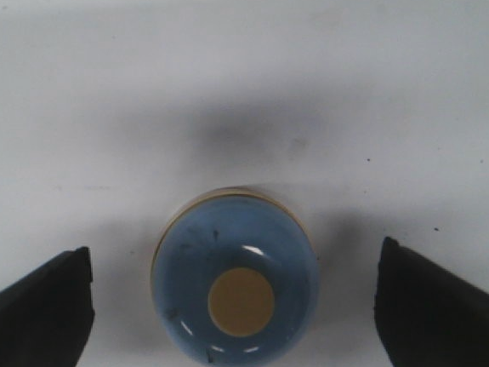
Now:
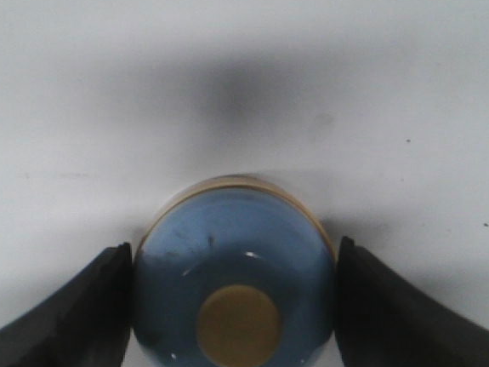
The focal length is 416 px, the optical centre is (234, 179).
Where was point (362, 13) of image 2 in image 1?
[327, 59]
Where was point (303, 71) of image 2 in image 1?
[281, 105]
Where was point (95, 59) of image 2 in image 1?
[115, 98]
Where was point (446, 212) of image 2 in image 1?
[402, 218]
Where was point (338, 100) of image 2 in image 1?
[310, 127]
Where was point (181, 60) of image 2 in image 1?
[183, 98]
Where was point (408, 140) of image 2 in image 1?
[368, 160]
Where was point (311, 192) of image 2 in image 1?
[291, 202]
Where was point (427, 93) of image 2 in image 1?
[382, 121]
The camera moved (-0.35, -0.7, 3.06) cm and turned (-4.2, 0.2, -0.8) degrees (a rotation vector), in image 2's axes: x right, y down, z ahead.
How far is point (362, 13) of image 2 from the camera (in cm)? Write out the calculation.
Same point in image 1: (327, 59)
Lens distortion: small
With the camera's turn undone = (327, 59) rotated by (4.2, -0.2, 0.8) degrees = (330, 27)
Parallax in x = 330 − 362 = -32 px
Pixels from centre = 330 − 234 = 96 px
Depth = (focal length × move right − pixels from centre × move ahead) / parallax = (416 × (-0.35) − 96 × 3.06) / (-32) = (-145.6 − 293.76) / (-32) = -439.36 / (-32) = 13.7 cm
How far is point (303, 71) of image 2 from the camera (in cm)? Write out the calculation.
Same point in image 1: (281, 105)
Lens distortion: small
With the camera's turn undone = (281, 105) rotated by (4.2, -0.2, 0.8) degrees = (282, 74)
Parallax in x = 282 − 303 = -21 px
Pixels from centre = 282 − 234 = 48 px
Depth = (focal length × move right − pixels from centre × move ahead) / parallax = (416 × (-0.35) − 48 × 3.06) / (-21) = (-145.6 − 146.88) / (-21) = -292.48 / (-21) = 13.9 cm
